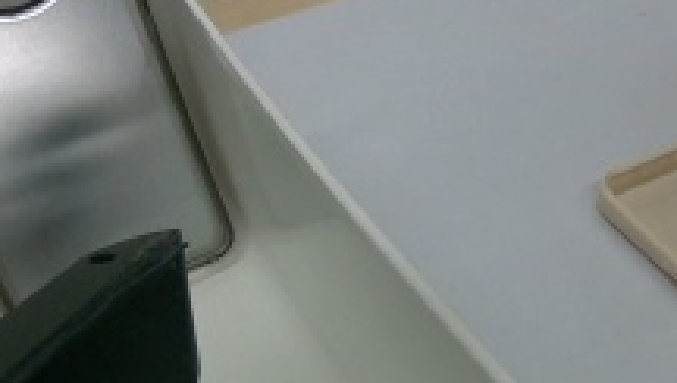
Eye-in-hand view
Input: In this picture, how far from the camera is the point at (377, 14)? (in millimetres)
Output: 431 millimetres
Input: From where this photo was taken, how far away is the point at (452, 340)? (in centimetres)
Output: 12.8 centimetres
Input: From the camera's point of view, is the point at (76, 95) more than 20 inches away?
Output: no
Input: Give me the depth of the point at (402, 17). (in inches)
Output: 16.7 inches
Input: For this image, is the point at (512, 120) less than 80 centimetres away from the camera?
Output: yes
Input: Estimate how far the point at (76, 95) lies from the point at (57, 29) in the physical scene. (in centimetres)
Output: 2.2 centimetres
